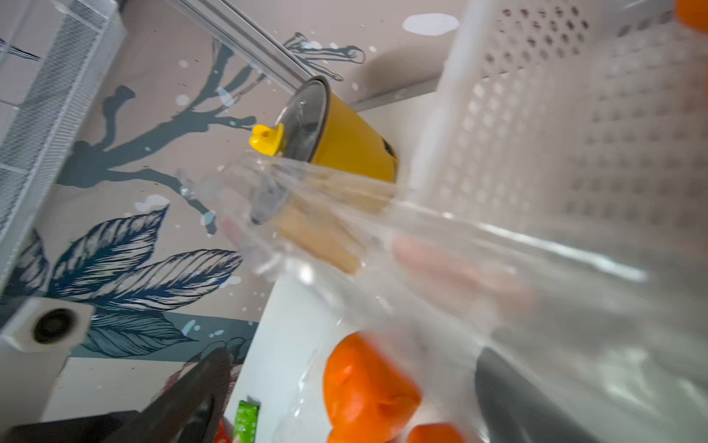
Which way should I slide the crop box to centre the white basket seen at (588, 163), right or left?
right

Say someone nudges the white basket seen at (588, 163) straight away from the middle of the picture. Would it slide left or right?
right

